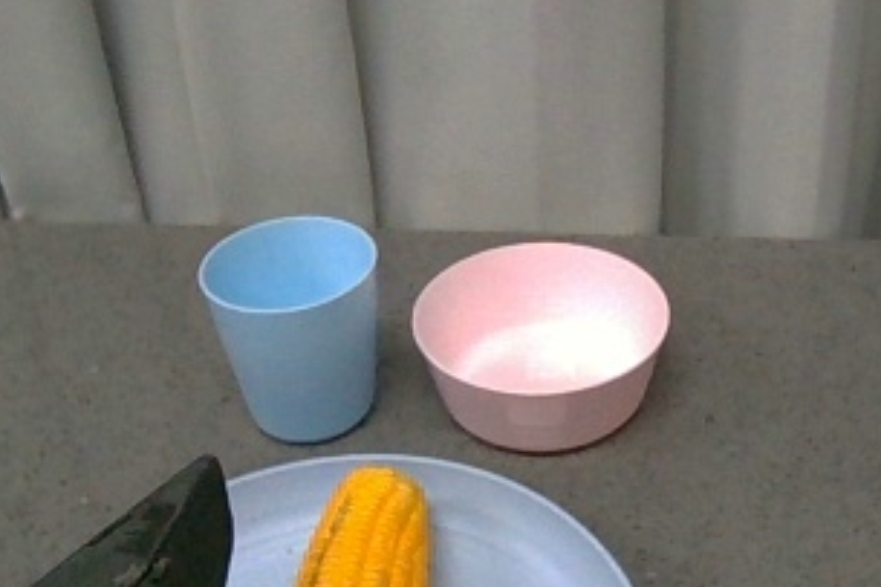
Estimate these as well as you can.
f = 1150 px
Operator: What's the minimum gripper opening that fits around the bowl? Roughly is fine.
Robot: 11 cm
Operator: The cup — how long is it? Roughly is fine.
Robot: 10 cm
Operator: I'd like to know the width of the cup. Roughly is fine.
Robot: 7 cm
